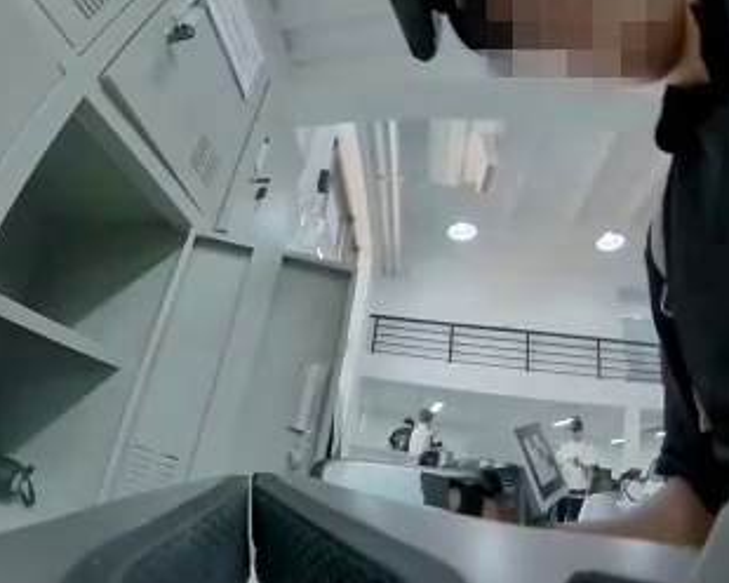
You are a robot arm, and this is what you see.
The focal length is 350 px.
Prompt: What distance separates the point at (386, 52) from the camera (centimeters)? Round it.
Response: 173 cm

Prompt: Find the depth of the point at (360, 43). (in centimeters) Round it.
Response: 169 cm

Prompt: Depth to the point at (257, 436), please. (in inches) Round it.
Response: 16 in

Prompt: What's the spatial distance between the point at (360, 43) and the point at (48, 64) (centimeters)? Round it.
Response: 184 cm

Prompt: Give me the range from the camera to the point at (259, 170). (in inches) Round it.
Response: 26 in

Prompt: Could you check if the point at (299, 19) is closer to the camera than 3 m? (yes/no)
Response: yes

